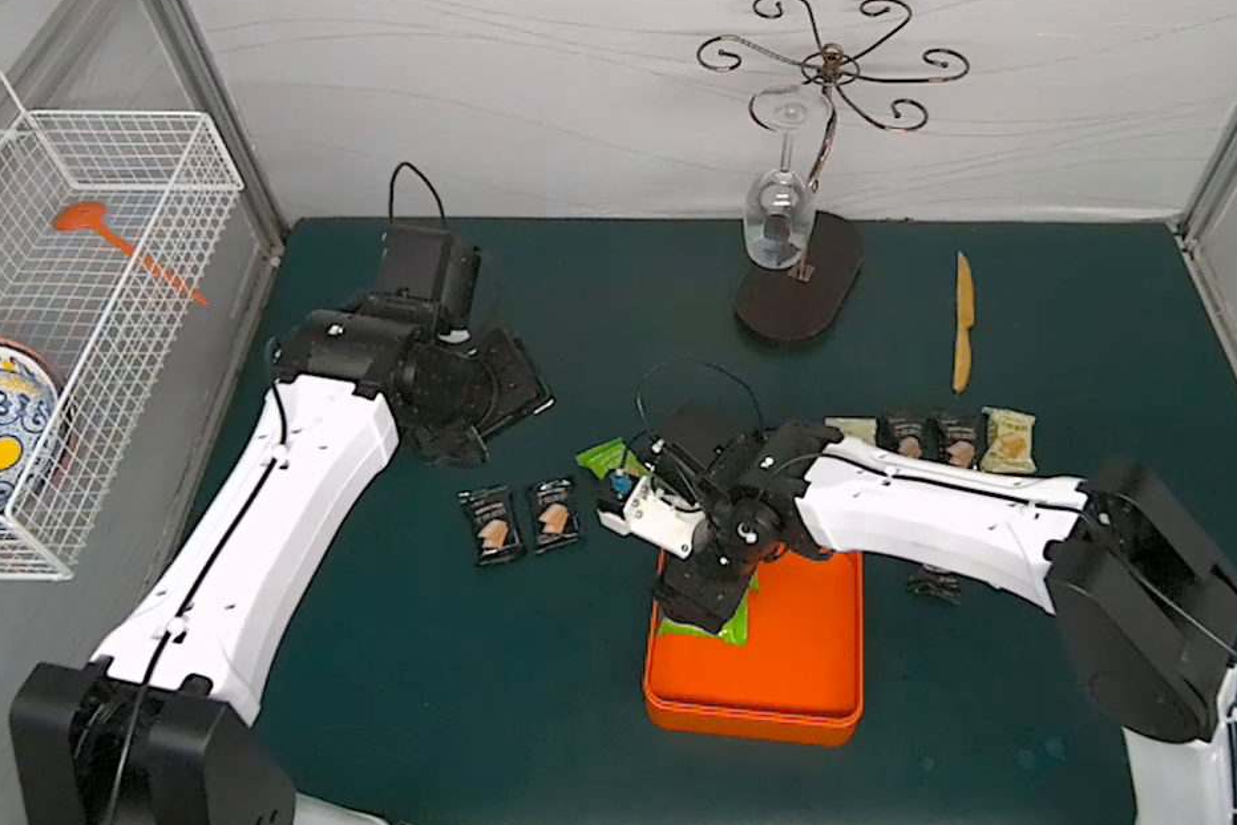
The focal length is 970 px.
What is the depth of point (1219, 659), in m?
0.52
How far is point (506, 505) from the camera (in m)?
0.97
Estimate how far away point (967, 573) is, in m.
0.56
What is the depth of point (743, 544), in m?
0.65
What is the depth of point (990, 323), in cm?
114.0
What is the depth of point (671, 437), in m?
0.72
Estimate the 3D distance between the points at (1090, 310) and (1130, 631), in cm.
73.6
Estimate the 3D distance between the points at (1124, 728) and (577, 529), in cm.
55.1
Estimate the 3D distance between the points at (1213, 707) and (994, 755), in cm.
36.2
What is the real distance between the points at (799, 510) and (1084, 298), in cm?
68.4
